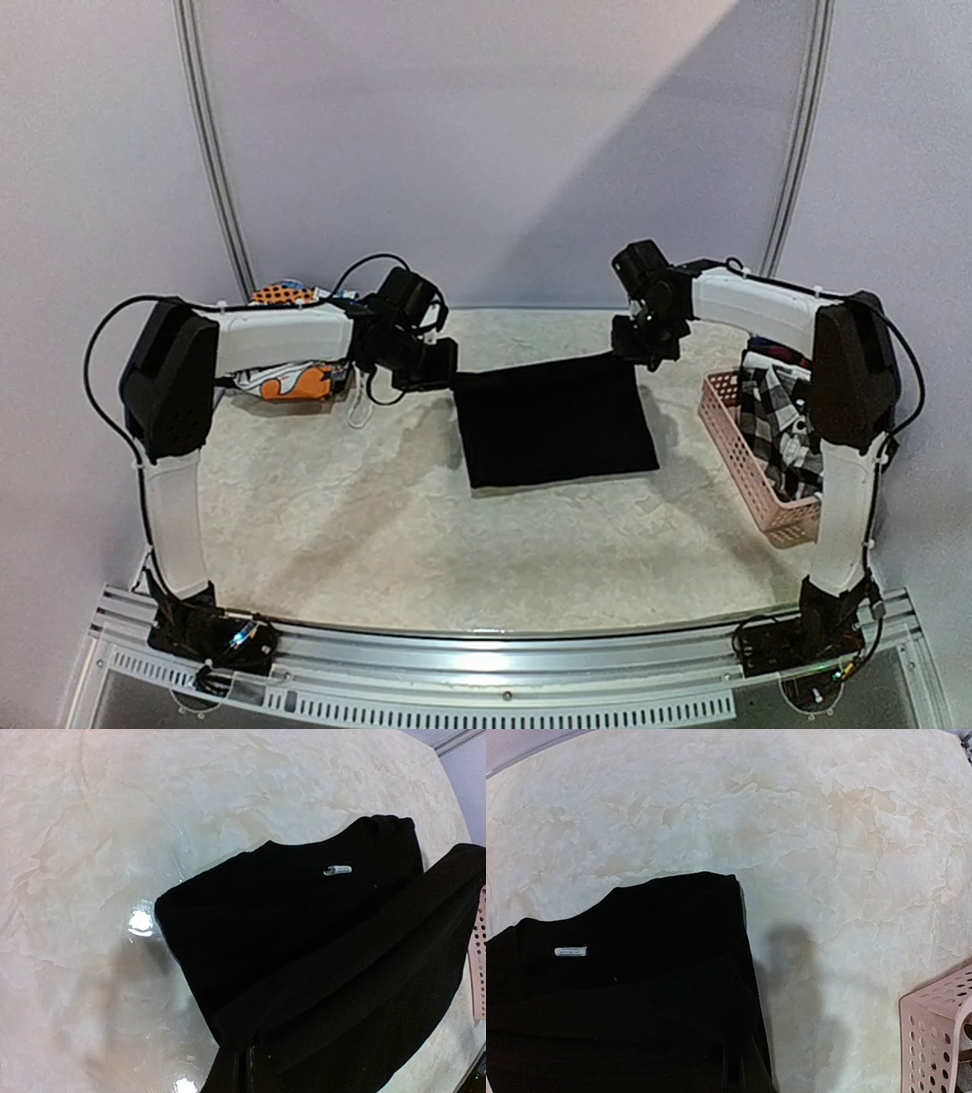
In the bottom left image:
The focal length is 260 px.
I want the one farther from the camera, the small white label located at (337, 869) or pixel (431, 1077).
Pixel (431, 1077) is the farther one.
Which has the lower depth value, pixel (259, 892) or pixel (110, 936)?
Pixel (110, 936) is nearer the lens.
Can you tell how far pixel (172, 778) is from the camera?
Estimated at 186 millimeters.
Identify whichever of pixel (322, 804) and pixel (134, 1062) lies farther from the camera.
Pixel (322, 804) is further.
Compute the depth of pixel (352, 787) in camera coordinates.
263 millimeters or so.
